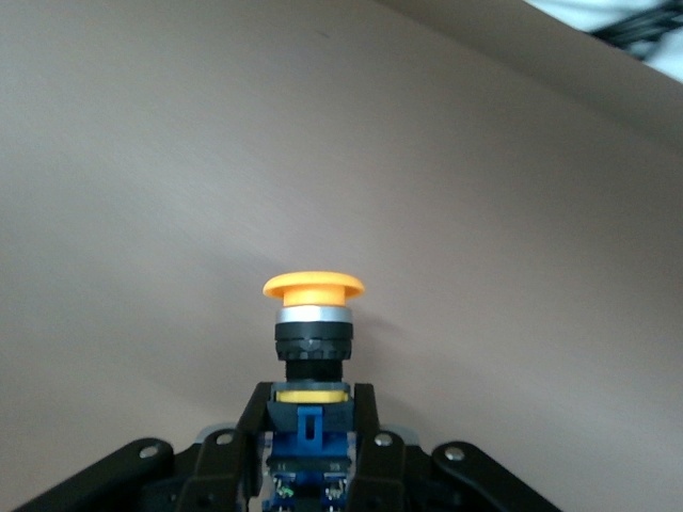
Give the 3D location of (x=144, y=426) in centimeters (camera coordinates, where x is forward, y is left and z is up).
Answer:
(20.9, 10.2, -8.6)

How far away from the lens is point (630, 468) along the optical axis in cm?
20.9

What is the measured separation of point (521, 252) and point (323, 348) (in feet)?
0.453

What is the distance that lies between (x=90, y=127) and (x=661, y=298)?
32.6 centimetres

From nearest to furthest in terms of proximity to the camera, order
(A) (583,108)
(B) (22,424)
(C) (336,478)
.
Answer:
(C) (336,478) → (B) (22,424) → (A) (583,108)

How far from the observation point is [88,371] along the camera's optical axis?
21.1 centimetres

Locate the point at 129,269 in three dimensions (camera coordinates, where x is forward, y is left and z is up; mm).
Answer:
(218, 114, -6)

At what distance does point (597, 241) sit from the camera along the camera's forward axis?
22.3 centimetres

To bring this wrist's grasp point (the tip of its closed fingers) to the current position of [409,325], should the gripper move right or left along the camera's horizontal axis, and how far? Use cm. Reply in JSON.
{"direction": "right", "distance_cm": 4.5}

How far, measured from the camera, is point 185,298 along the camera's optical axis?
217 mm

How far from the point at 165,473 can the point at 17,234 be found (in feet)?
0.604

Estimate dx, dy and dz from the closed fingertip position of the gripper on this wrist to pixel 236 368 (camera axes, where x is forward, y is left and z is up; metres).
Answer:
(0.049, 0.045, 0.002)

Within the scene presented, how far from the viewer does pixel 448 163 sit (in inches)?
8.95

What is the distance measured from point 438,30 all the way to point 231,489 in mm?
246

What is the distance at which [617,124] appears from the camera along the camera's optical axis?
0.231 meters

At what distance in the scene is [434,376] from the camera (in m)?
0.214

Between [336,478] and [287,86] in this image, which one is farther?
[287,86]

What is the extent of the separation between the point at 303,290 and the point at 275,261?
0.082 m

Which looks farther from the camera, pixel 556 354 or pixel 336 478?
pixel 556 354

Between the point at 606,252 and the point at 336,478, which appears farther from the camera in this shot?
the point at 606,252

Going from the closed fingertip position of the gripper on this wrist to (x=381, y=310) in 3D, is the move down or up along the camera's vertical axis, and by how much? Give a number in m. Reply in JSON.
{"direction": "up", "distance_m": 0.032}

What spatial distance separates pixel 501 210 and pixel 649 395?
0.403 ft

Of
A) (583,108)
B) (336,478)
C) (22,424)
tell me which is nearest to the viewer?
(336,478)

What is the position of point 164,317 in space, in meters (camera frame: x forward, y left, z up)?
(0.215, 0.094, -0.031)

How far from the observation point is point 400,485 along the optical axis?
92 mm

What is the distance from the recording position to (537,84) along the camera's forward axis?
0.765ft

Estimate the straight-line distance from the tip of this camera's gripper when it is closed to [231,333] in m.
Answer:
0.073
